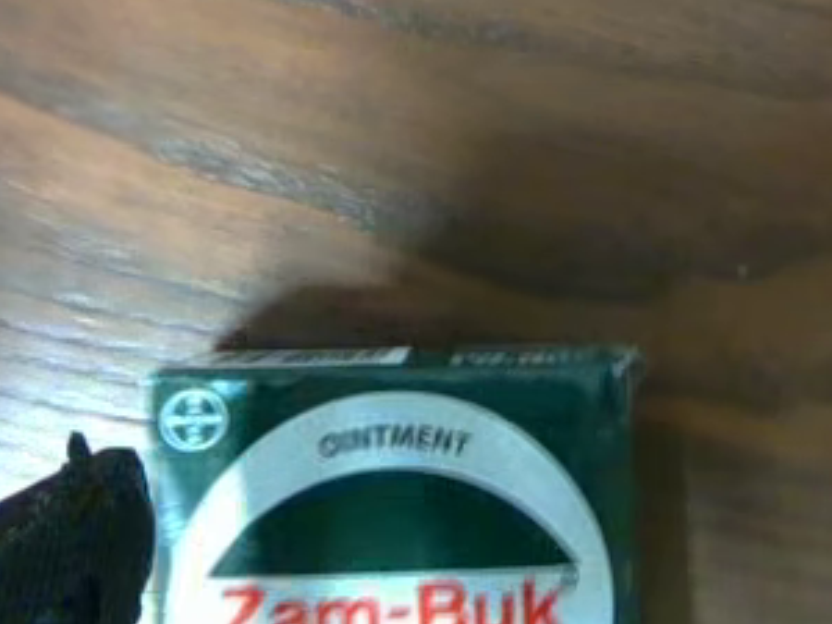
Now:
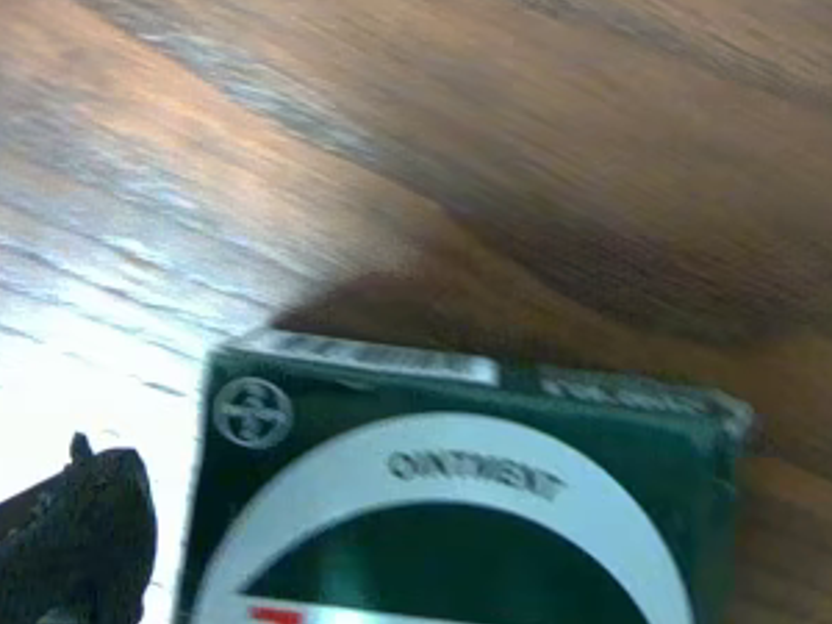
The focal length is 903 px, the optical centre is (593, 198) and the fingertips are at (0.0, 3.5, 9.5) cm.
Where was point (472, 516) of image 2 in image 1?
[396, 479]
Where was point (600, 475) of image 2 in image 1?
[505, 426]
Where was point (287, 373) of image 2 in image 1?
[219, 381]
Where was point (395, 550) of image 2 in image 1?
[334, 519]
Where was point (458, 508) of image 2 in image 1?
[384, 474]
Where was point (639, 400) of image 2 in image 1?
[535, 358]
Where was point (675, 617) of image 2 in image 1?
[589, 538]
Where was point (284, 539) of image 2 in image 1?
[238, 525]
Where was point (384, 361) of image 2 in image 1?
[308, 360]
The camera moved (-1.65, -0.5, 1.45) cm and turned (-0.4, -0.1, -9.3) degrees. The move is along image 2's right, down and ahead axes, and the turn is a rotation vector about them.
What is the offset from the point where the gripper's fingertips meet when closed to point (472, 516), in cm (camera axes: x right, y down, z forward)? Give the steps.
Same point in image 1: (396, 479)
Lens distortion: small
Corrected for the turn = (396, 479) rotated by (0.4, 0.1, 9.3) degrees = (356, 437)
Parallax in x = 356 - 472 = -116 px
Pixels from centre = 356 - 593 = -237 px
Depth = (focal length * move right - pixels from centre * move ahead) / parallax = (903 * (-1.65) - (-237) * 1.45) / (-116) = (-1489.95 - (-343.65)) / (-116) = -1146.3 / (-116) = 9.9 cm
Right of the camera = (x - centre x) * depth / focal length = (472 - 593) * 9.9 / 903 = -1.3 cm
Down from the camera = (y - centre y) * depth / focal length = (516 - 198) * 9.9 / 903 = 3.5 cm
From the fingertips = (right, down, depth) - fingertips = (-1.3, 3.5, 9.9) - (0.0, 3.5, 9.5) = (-1.3, 0.0, 0.4) cm
Is that point where the fingertips would close? yes
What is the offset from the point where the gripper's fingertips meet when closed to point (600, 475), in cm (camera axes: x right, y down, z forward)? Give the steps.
Same point in image 1: (505, 426)
Lens distortion: small
Corrected for the turn = (505, 426) rotated by (0.4, 0.1, 9.3) degrees = (472, 402)
Parallax in x = 472 - 600 = -128 px
Pixels from centre = 472 - 593 = -121 px
Depth = (focal length * move right - pixels from centre * move ahead) / parallax = (903 * (-1.65) - (-121) * 1.45) / (-128) = (-1489.95 - (-175.45)) / (-128) = -1314.5 / (-128) = 10.3 cm
Right of the camera = (x - centre x) * depth / focal length = (600 - 593) * 10.3 / 903 = 0.1 cm
Down from the camera = (y - centre y) * depth / focal length = (475 - 198) * 10.3 / 903 = 3.2 cm
From the fingertips = (right, down, depth) - fingertips = (0.1, 3.2, 10.3) - (0.0, 3.5, 9.5) = (0.1, -0.3, 0.8) cm
Is that point where the fingertips would close? maybe
